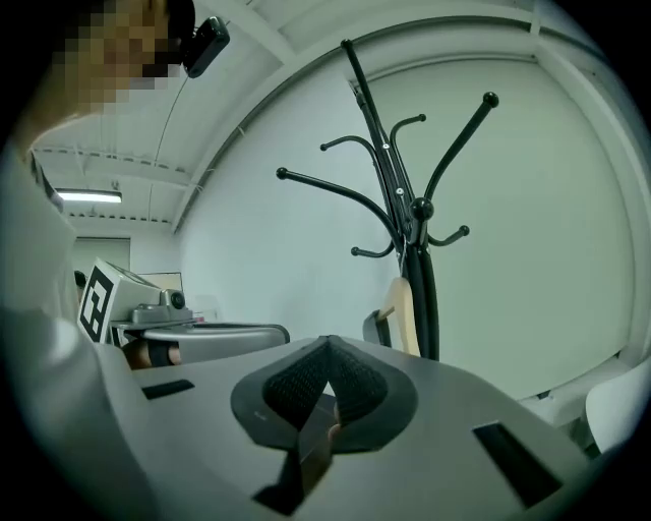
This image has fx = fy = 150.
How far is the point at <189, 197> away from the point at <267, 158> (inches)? 72.8
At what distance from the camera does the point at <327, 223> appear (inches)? 24.4
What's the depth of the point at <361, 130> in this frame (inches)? 20.7
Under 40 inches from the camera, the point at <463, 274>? Yes.
